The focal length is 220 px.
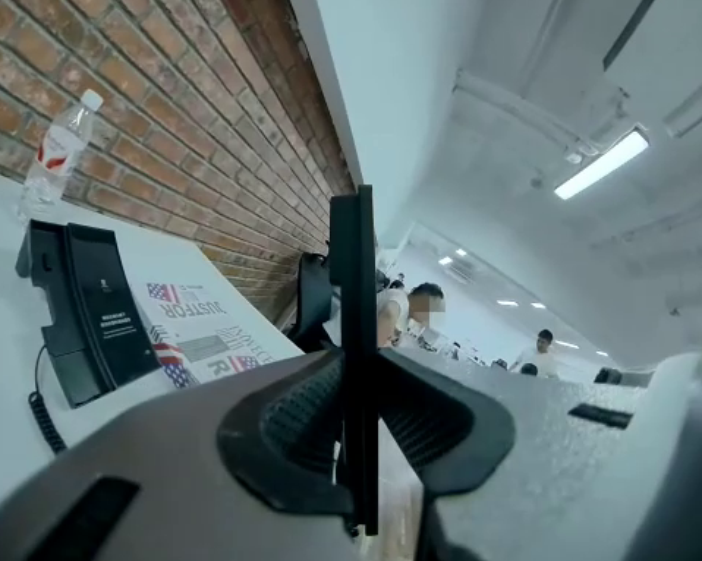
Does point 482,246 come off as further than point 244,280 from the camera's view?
Yes

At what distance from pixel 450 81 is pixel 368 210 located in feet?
6.689

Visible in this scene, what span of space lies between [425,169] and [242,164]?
249.7cm

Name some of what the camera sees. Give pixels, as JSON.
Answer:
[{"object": "handset", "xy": [112, 305]}]

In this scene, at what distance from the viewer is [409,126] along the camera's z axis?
1.172m

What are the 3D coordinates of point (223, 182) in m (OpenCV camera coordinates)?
(-0.408, -0.298, 0.600)

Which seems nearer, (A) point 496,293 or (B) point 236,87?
(B) point 236,87

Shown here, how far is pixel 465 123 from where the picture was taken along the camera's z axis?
195.0 centimetres

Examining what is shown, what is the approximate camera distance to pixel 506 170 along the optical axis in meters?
2.169

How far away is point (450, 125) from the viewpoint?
6.946 ft

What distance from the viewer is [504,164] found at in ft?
6.928

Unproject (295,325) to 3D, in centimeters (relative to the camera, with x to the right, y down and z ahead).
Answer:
(-31.3, 26.1, 124.8)

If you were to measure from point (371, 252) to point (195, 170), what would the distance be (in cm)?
65.4

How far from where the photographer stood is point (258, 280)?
3.901ft

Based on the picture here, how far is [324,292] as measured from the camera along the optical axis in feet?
4.944

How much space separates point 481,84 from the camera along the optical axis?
1.205 metres

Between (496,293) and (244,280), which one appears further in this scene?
(496,293)

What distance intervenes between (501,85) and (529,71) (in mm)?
289
